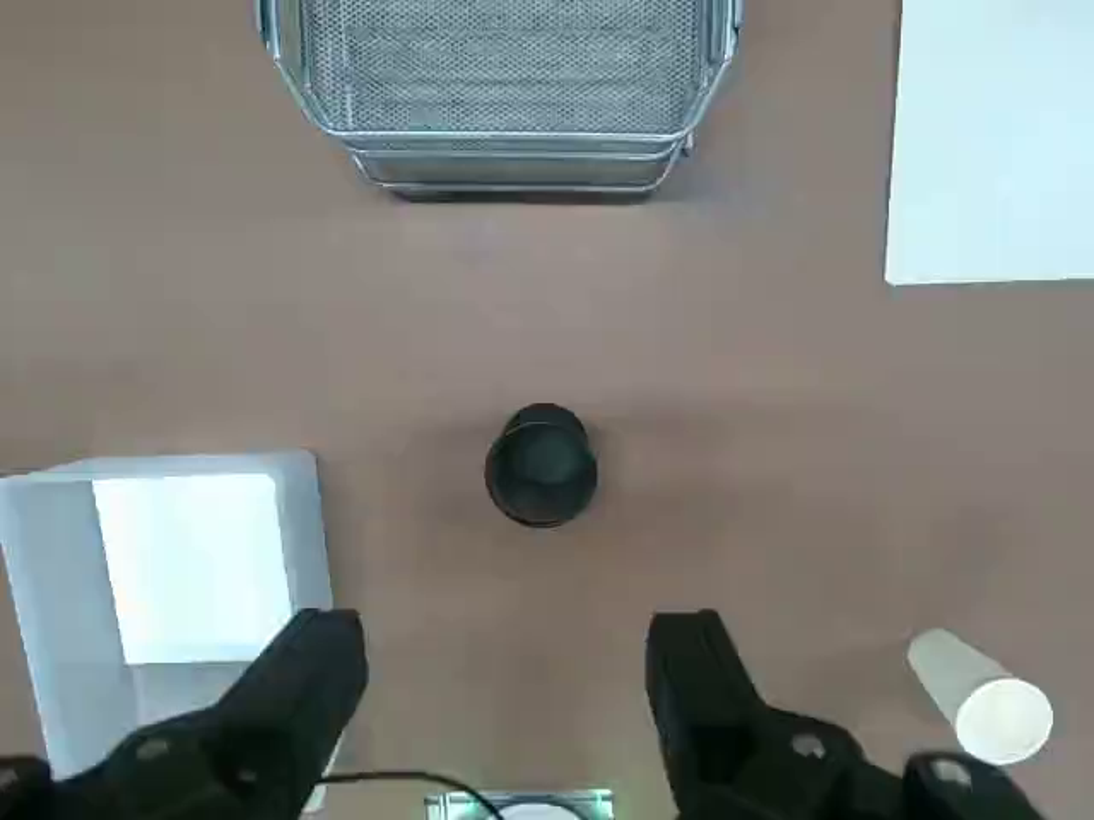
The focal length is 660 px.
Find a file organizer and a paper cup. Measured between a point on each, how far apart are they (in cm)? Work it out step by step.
File organizer: pixel (503, 77), depth ≈ 55.0 cm
Paper cup: pixel (983, 709), depth ≈ 55.2 cm
Gap in the image plane ≈ 66.8 cm
Depth gap = 55.2 - 55.0 = 0.2 cm
Straight-line distance = sqrt(gap in the image plane^2 + depth gap^2) = sqrt(66.8^2 + 0.2^2) = 66.8 cm
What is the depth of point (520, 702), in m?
0.676
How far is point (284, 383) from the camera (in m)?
0.615
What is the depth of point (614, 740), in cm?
68.3
